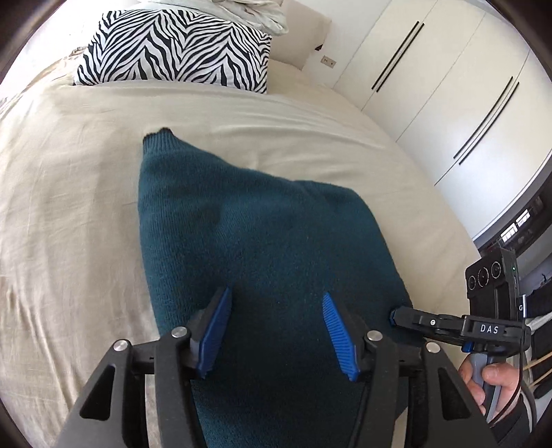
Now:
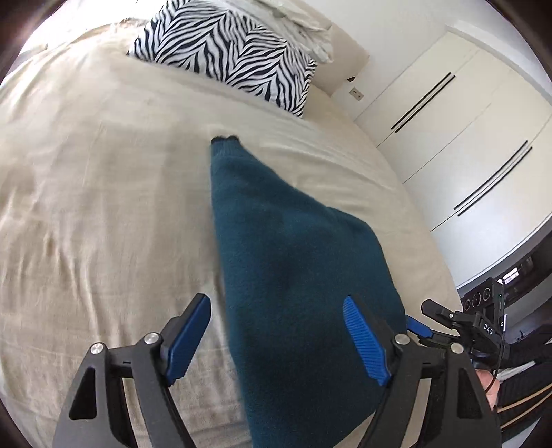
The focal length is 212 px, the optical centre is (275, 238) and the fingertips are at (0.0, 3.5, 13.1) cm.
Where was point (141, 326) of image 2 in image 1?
[88, 367]
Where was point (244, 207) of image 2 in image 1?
[163, 214]
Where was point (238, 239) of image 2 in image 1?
[156, 256]
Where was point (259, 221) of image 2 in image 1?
[182, 228]
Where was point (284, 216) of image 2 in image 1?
[225, 209]
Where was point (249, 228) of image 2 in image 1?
[168, 240]
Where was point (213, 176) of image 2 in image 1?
[139, 183]
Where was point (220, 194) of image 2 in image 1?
[141, 203]
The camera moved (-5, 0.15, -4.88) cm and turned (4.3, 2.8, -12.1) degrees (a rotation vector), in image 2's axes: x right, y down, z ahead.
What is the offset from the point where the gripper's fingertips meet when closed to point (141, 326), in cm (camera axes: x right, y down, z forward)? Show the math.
Same point in image 1: (88, 367)
Lens distortion: too large to triangulate
Depth ≈ 11.3 cm
Right of the camera ≈ -9.1 cm
Down from the camera ≈ 6.0 cm
Offset = (right, down, depth) - fingertips = (-9.1, 6.0, 11.3) - (0.0, 3.5, 13.1) = (-9.1, 2.5, -1.8) cm
Between the fingers? no
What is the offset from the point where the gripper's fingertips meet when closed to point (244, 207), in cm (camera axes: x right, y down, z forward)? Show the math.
Same point in image 1: (163, 214)
Lens distortion: too large to triangulate
Depth ≈ 18.9 cm
Right of the camera = (x - centre x) × depth / focal length = (244 - 275) × 18.9 / 212 = -2.8 cm
Down from the camera = (y - centre y) × depth / focal length = (207 - 238) × 18.9 / 212 = -2.8 cm
Offset = (right, down, depth) - fingertips = (-2.8, -2.8, 18.9) - (0.0, 3.5, 13.1) = (-2.8, -6.3, 5.8) cm
Between the fingers? no
